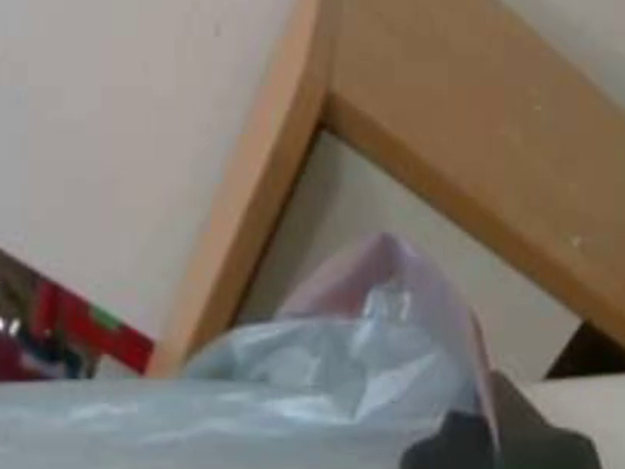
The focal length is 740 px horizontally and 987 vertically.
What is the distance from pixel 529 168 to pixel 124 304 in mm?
525

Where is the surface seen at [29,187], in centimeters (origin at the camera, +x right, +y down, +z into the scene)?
(-26.6, -3.1, 77.4)

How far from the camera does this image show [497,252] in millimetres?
348

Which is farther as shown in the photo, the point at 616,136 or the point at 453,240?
the point at 616,136

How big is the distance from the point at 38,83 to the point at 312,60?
1.532ft

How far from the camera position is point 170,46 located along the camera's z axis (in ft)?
2.31

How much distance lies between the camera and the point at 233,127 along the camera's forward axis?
72.9 centimetres

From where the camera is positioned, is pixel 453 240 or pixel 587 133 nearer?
pixel 453 240

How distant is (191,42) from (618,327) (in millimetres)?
461

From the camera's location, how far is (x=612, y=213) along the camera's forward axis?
1.454 ft

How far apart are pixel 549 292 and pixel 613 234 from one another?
9.1 centimetres

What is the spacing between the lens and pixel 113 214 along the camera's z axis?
0.78 meters

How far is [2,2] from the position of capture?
0.70 metres

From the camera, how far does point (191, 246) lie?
782 millimetres

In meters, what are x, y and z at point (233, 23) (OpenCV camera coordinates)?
(-0.065, -0.137, 0.692)

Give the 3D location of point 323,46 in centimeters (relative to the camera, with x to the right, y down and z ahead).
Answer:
(0.7, -6.3, 35.0)

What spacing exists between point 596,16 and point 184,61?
37.3 cm

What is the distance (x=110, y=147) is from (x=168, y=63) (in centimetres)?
8.8

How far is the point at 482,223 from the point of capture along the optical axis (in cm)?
34.3

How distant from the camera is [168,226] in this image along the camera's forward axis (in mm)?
776
